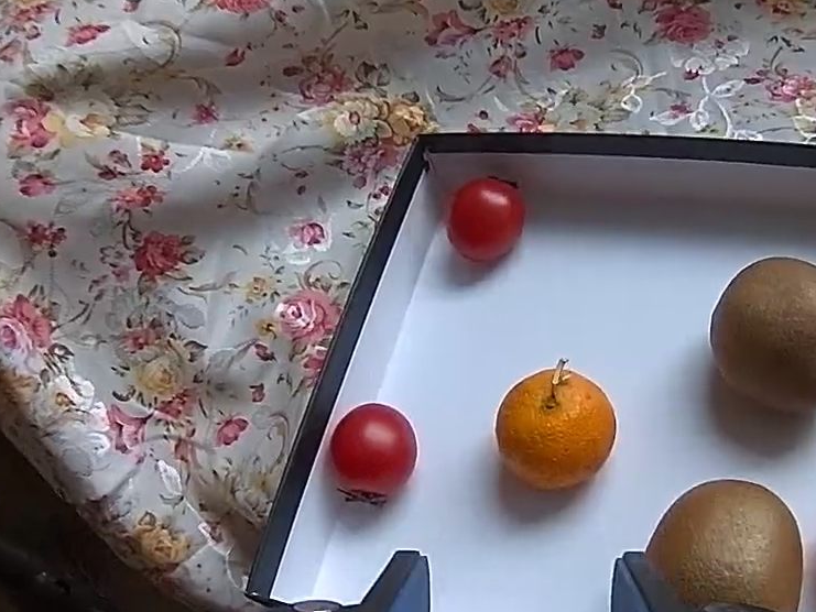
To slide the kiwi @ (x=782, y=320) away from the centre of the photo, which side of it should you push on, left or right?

left

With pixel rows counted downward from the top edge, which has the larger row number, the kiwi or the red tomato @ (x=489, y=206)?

the kiwi

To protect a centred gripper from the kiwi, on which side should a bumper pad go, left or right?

right

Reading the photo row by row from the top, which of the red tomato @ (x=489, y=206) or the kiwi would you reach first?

the red tomato

